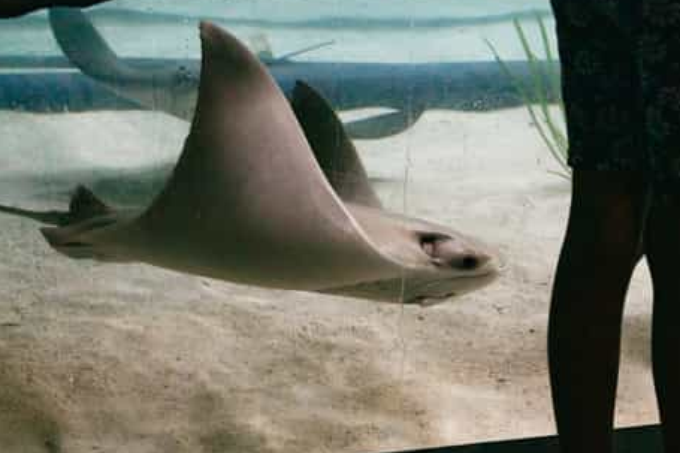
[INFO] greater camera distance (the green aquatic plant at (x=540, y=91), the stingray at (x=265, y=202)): the green aquatic plant
